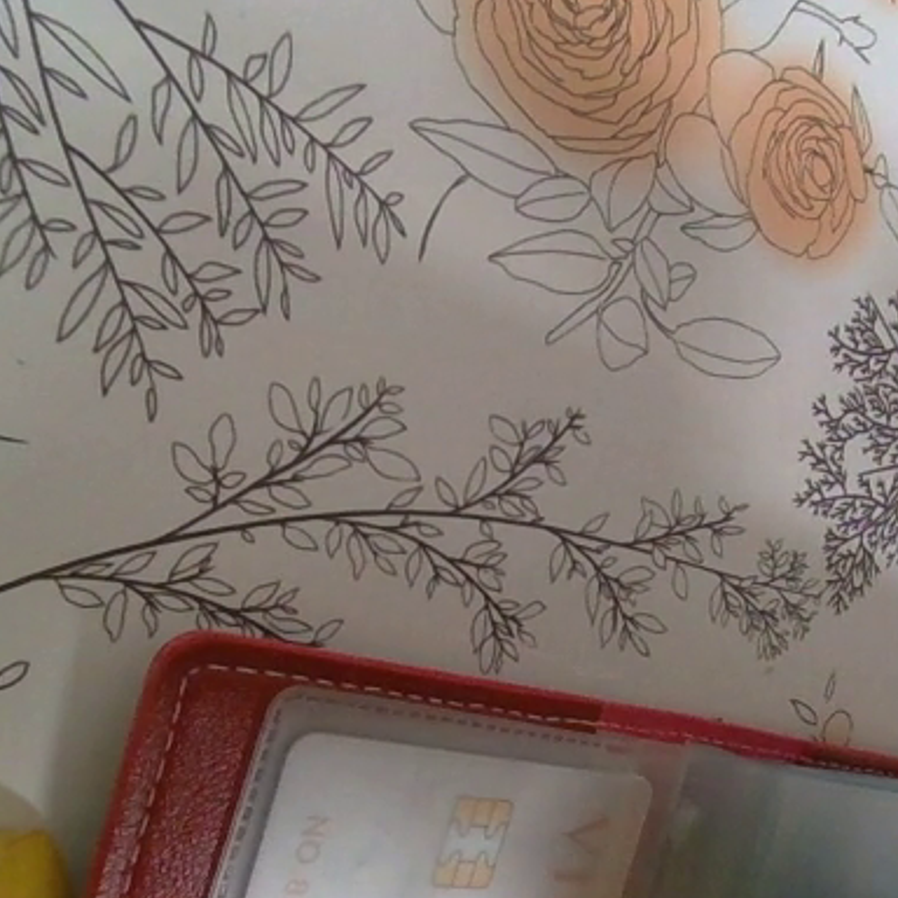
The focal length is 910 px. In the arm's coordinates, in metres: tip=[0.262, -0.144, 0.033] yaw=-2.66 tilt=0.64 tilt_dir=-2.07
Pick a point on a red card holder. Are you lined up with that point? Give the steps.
Red card holder: at (176, 775)
Spot straight below the gripper: (416, 786)
Offset right in the picture: about -0.028 m
Offset up in the picture: about 0.007 m
Picture right, in the arm's axes = (cos(yaw), sin(yaw)) = (cos(-2.66), sin(-2.66)) = (-0.886, -0.463)
Picture up, in the arm's axes = (-sin(yaw), cos(yaw)) = (0.463, -0.886)
Move = offset right * picture right + offset up * picture up = -0.028 * (-0.886, -0.463) + 0.007 * (0.463, -0.886) = (0.028, 0.007) m
New position = tip + move = (0.262, -0.144) + (0.028, 0.007) = (0.290, -0.137) m
Distance to move = sqrt(0.028^2 + 0.007^2) = 0.029 m
Lined up (within 0.02 m)? 0.029 >= 0.02, so no
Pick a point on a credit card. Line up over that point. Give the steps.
Credit card: at (433, 892)
Spot straight below the gripper: (416, 786)
Offset right in the picture: about 0.002 m
Offset up in the picture: about -0.014 m
Picture right, in the arm's axes = (cos(yaw), sin(yaw)) = (cos(-2.66), sin(-2.66)) = (-0.886, -0.463)
Picture up, in the arm's axes = (-sin(yaw), cos(yaw)) = (0.463, -0.886)
Move = offset right * picture right + offset up * picture up = 0.002 * (-0.886, -0.463) + (-0.014) * (0.463, -0.886) = (-0.008, 0.011) m
New position = tip + move = (0.262, -0.144) + (-0.008, 0.011) = (0.254, -0.133) m
Distance to move = sqrt((-0.008)^2 + 0.011^2) = 0.014 m
Already lined up (within 0.02 m)? 0.014 < 0.02, so yes
